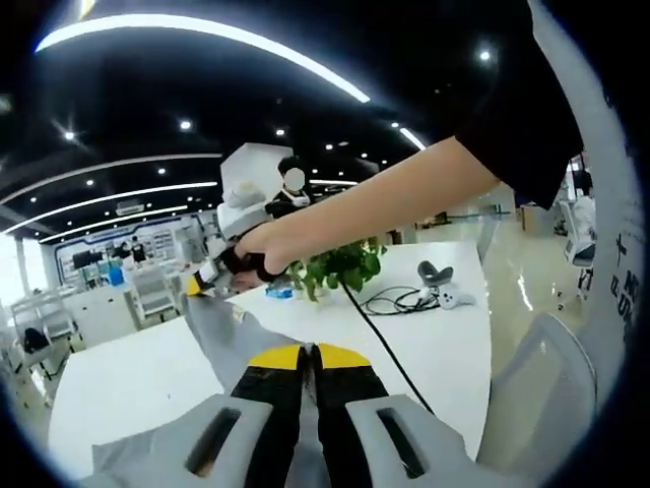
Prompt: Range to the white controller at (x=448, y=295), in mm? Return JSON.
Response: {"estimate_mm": 610}

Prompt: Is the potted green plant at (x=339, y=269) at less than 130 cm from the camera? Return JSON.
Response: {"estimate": true}

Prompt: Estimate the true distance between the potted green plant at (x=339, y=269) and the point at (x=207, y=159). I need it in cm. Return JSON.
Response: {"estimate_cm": 442}

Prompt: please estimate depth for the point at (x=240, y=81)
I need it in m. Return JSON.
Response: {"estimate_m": 2.03}

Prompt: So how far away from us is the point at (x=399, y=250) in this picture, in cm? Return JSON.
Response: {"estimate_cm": 164}

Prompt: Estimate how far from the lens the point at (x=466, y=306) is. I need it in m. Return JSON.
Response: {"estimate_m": 0.57}

